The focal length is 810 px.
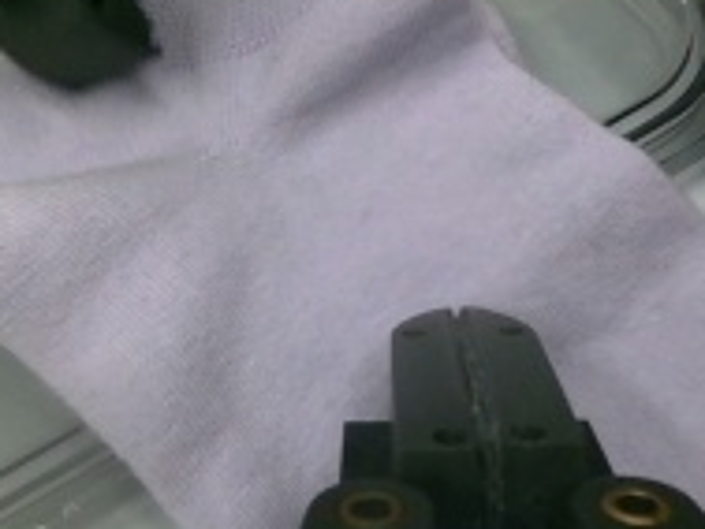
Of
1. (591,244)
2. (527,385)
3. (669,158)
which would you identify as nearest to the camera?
(527,385)

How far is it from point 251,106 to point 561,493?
68 millimetres

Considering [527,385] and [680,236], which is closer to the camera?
[527,385]

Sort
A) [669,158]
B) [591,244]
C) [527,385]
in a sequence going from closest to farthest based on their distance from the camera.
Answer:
[527,385], [591,244], [669,158]

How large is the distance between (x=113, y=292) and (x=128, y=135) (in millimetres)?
28

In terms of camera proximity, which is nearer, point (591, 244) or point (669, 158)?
point (591, 244)

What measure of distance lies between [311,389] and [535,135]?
4.4 centimetres

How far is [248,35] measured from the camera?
0.387 ft

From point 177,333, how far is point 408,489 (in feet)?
0.134

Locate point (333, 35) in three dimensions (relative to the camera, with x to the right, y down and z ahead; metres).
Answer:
(-0.002, -0.030, 0.111)

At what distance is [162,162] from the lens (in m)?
0.109

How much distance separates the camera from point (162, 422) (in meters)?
0.091

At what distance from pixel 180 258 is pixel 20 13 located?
51 mm

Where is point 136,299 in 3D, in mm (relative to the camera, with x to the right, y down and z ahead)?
(-25, 4, 96)

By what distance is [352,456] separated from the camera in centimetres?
7.5

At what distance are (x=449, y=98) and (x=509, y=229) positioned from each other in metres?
0.021

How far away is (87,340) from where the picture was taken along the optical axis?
94 millimetres

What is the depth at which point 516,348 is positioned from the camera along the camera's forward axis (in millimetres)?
84

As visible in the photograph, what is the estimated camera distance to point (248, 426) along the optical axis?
93 mm

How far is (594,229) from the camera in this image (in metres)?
0.099

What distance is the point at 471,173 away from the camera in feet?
0.345

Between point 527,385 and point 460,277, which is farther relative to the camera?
point 460,277

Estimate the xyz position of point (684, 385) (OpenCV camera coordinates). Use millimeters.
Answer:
(39, 14, 92)
